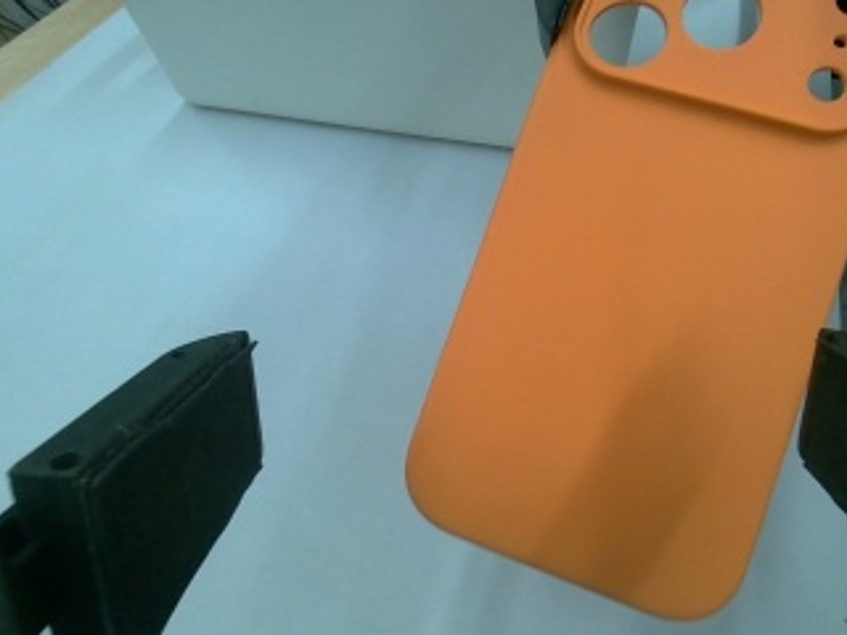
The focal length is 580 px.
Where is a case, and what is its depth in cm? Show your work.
Position in the image: (649, 332)
Endpoints: (496, 210), (825, 319)
Size in the image = √((825 - 496)² + (319 - 210)²) = 347 px
Physical size ≈ 7.4 cm
Depth = focal length × physical size / size in the image = 580 × 7.4 / 347 = 12.4 cm
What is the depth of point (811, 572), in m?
0.185
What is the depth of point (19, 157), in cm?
33.7
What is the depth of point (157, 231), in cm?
29.5
